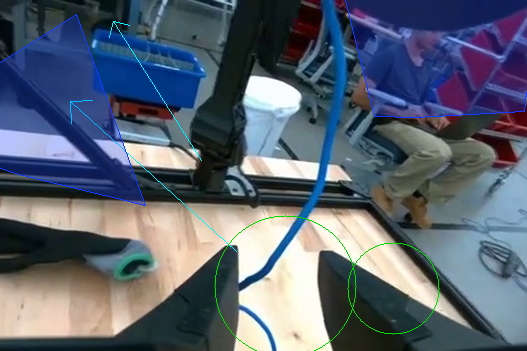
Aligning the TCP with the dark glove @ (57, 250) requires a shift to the left.
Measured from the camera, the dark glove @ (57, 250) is 41.1 centimetres away.
